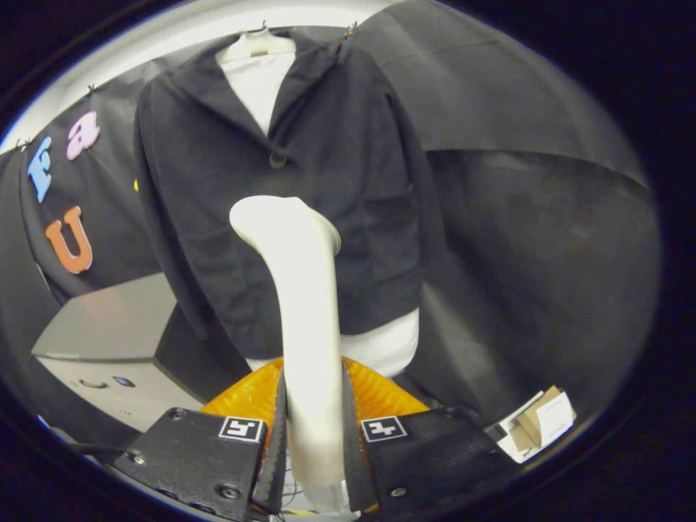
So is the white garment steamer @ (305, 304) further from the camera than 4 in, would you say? Yes.
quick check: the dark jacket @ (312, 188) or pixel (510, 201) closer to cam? dark jacket @ (312, 188)
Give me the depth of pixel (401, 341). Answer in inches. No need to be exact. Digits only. 14
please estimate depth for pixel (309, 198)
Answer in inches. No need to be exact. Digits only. 10
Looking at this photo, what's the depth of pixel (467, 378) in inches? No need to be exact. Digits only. 24
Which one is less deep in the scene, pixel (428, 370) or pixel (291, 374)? pixel (291, 374)
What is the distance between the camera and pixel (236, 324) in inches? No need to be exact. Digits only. 11
